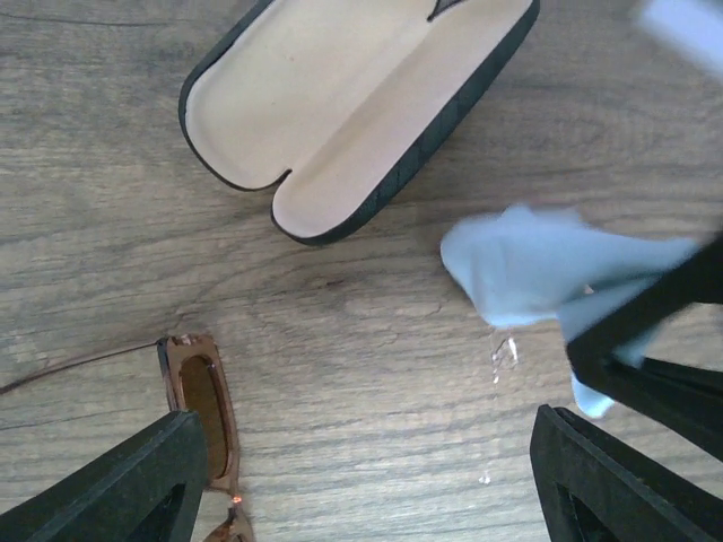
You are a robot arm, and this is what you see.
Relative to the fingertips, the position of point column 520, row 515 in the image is lower.
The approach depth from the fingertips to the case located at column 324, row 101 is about 17cm.
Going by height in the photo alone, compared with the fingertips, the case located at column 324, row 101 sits higher.
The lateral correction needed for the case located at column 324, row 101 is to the left.
